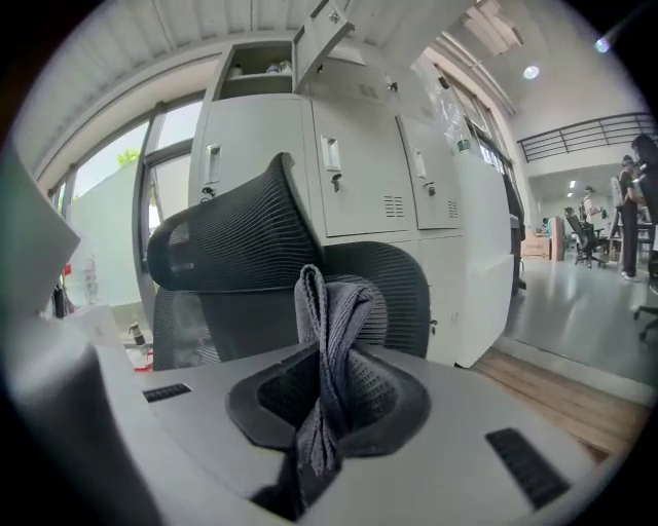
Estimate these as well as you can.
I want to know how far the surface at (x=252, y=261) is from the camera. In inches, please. That's 6.7 in.
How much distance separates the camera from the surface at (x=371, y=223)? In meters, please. It's about 0.407 m away.
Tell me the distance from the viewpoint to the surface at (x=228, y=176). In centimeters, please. The surface at (x=228, y=176) sits about 30.0 cm away.
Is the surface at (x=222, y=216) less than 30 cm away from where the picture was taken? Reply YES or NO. YES
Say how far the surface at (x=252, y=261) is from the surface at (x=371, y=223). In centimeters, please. They're about 32.8 cm apart.
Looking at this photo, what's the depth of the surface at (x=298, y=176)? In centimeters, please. Close to 34.7 cm.
